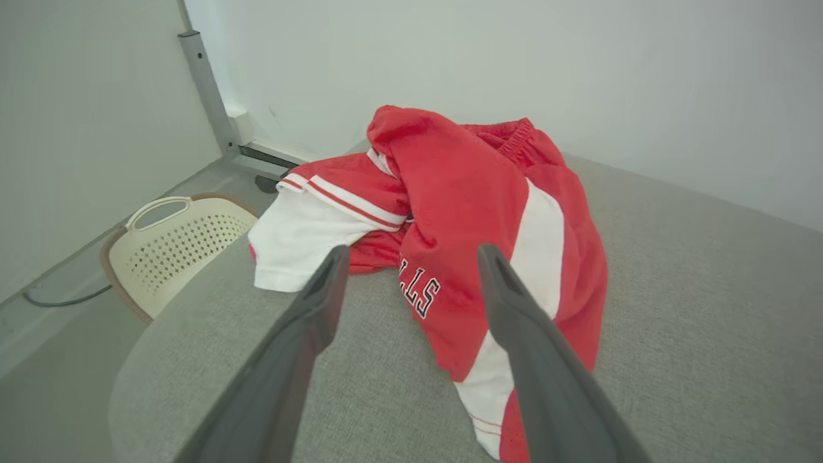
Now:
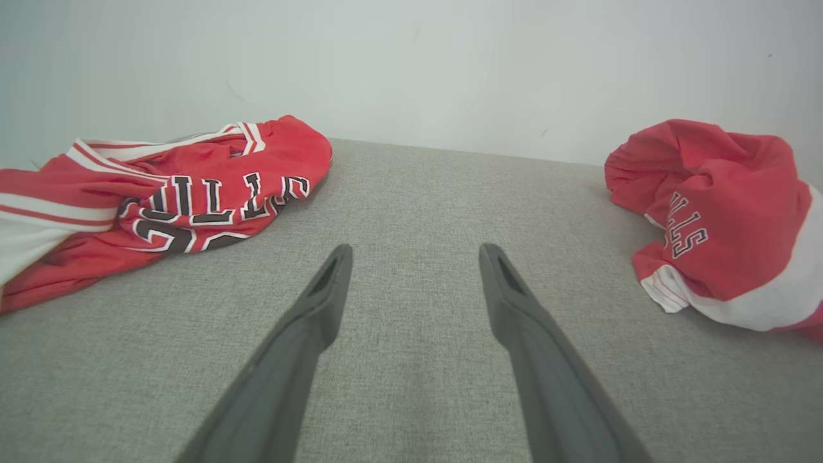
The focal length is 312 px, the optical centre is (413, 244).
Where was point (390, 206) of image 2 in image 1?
[626, 256]
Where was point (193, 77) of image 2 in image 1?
[410, 59]
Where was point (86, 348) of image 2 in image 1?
[380, 332]
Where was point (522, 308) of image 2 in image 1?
on the gripper
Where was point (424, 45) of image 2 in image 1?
[666, 56]
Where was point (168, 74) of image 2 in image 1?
[390, 53]
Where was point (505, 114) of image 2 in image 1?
[739, 149]
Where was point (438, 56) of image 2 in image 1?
[679, 71]
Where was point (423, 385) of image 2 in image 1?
out of view
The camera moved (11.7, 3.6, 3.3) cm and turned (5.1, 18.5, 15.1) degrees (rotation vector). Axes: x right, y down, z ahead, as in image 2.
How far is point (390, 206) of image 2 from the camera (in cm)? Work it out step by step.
Match in image 1: (626, 256)
Lens distortion: small
With the camera's turn undone = (626, 256) rotated by (-5.1, -18.5, -15.1) degrees = (502, 244)
Disparity in x = 502 − 390 = 112 px
Pixels from centre = 502 − 413 = 89 px
Depth = (focal length × move right − pixels from centre × move ahead) / disparity = (312 × 11.7 − 89 × 3.3) / 112 = (3650.4 − 293.7) / 112 = 3356.7 / 112 = 30.0 cm
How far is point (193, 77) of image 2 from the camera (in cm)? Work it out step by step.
Match in image 1: (410, 59)
Lens distortion: too large to triangulate
Depth by eye ≈ 54.4 cm
